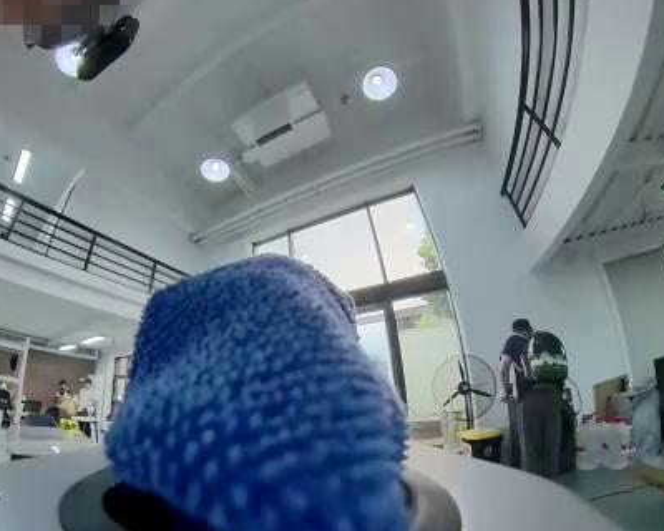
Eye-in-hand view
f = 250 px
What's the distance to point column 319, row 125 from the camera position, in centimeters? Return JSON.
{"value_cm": 416.0}
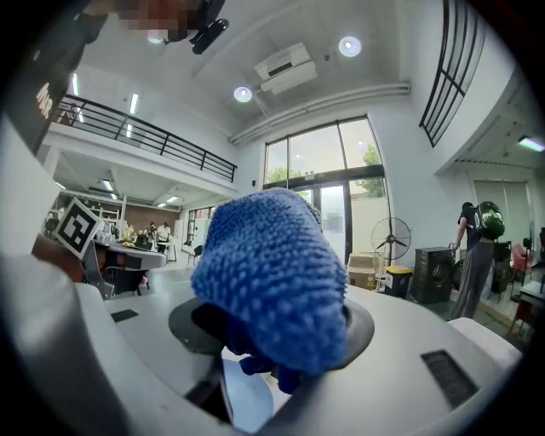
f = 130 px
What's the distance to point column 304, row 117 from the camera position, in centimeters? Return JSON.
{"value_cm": 348.7}
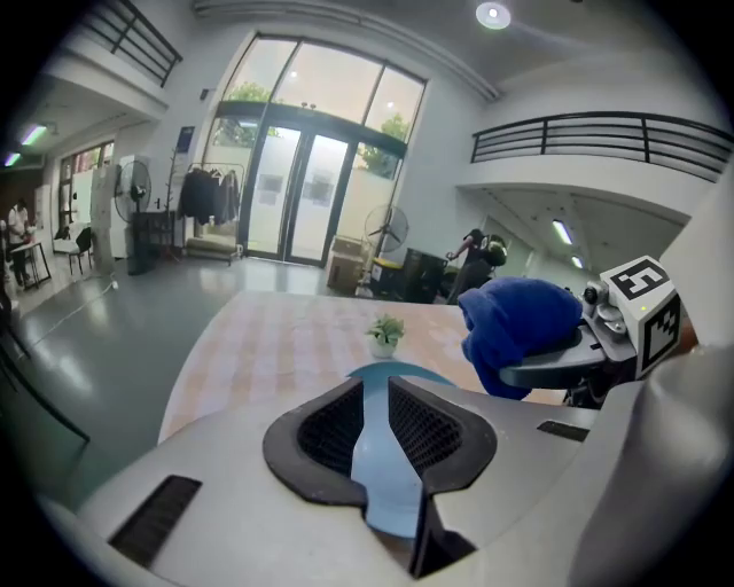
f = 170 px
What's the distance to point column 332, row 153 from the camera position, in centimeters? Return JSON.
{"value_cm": 251.3}
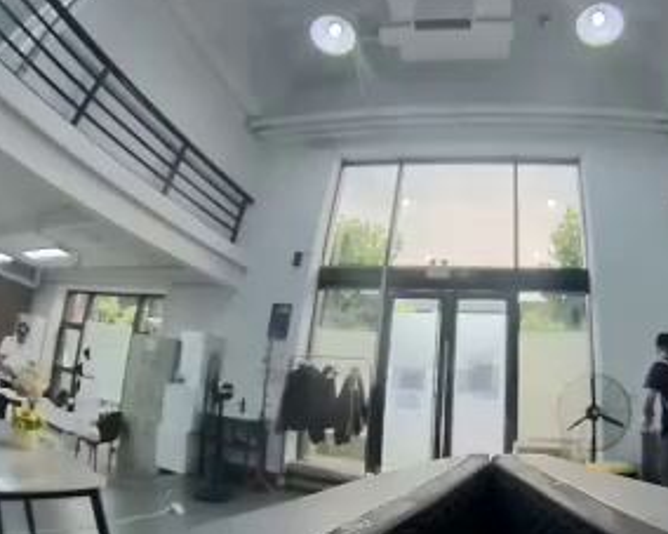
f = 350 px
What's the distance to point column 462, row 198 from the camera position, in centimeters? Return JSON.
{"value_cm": 468.5}
